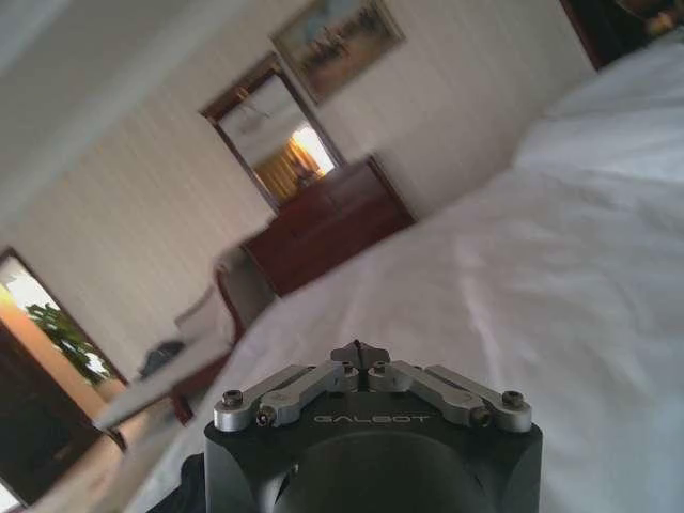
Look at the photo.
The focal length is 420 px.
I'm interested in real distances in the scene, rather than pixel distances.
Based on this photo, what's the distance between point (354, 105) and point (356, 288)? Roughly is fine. ~2.4 m
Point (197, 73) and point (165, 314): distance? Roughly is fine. ~2.1 m
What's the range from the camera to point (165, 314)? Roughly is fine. ~3.9 m
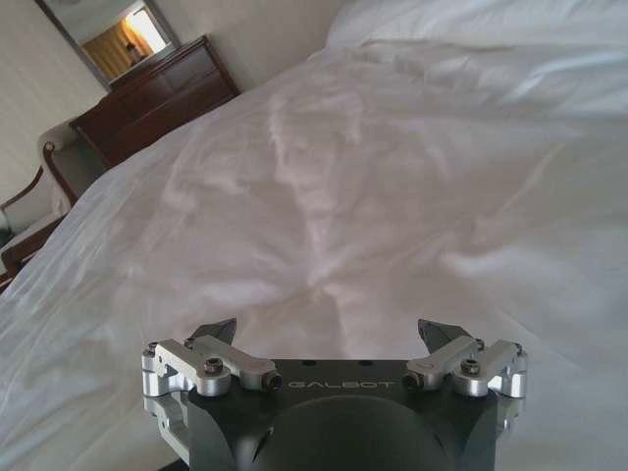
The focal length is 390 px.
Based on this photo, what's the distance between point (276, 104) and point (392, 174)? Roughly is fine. ~0.6 m
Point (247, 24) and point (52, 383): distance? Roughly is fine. ~3.2 m
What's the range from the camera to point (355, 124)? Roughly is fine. ~0.5 m
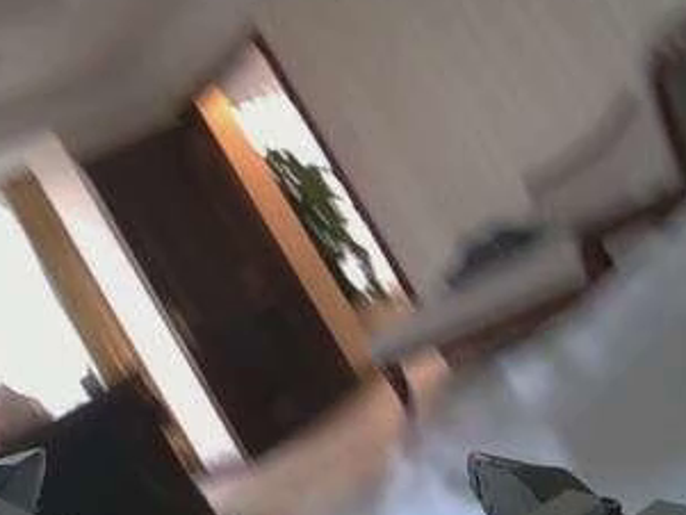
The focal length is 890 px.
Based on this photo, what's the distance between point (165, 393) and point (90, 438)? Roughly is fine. ~2.0 m
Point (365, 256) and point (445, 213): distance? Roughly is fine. ~1.3 m
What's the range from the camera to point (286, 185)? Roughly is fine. ~5.8 m
